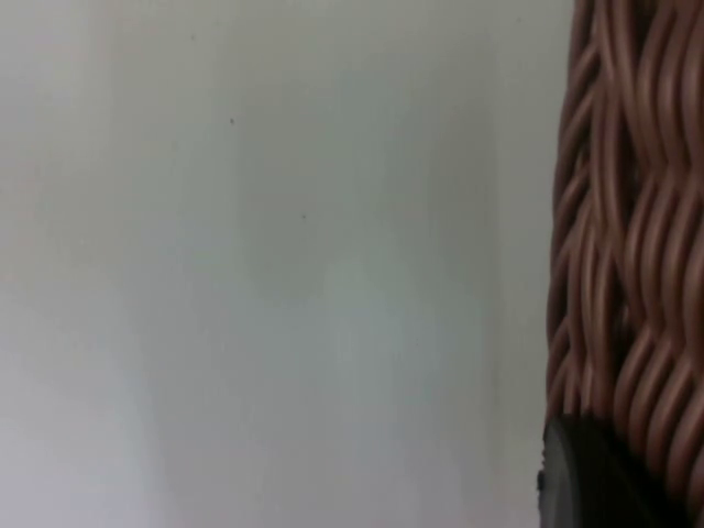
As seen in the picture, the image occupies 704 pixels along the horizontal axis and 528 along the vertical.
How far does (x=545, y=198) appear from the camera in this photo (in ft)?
0.748

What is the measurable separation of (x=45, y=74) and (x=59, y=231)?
3.8 centimetres

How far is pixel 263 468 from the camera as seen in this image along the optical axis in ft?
0.678

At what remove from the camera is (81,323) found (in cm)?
17.9

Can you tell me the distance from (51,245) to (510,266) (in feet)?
0.463

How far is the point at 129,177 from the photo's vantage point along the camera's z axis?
17.6cm

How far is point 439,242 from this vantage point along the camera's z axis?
21.6cm

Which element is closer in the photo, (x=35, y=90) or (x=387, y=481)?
(x=35, y=90)

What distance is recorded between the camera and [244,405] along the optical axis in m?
0.201

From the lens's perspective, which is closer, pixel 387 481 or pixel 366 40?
pixel 366 40

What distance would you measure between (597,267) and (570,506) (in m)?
0.046

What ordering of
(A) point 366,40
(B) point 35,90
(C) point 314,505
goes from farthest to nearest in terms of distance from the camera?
(C) point 314,505 > (A) point 366,40 > (B) point 35,90

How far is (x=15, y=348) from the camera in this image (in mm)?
174

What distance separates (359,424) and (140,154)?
0.106 metres

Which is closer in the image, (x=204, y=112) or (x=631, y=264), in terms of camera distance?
(x=631, y=264)

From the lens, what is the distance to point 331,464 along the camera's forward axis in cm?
21.6

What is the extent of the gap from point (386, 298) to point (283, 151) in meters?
0.056

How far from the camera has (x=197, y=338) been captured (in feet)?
0.627

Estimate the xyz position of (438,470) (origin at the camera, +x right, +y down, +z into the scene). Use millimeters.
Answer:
(28, 67, 232)

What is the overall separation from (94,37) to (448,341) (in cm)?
13.7

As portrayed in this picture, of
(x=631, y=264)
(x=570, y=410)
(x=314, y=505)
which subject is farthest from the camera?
(x=314, y=505)

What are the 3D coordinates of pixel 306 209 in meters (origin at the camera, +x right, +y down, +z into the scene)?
(-0.015, -0.019, 0.196)

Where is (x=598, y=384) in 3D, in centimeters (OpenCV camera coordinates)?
(4.6, 2.1, 13.0)
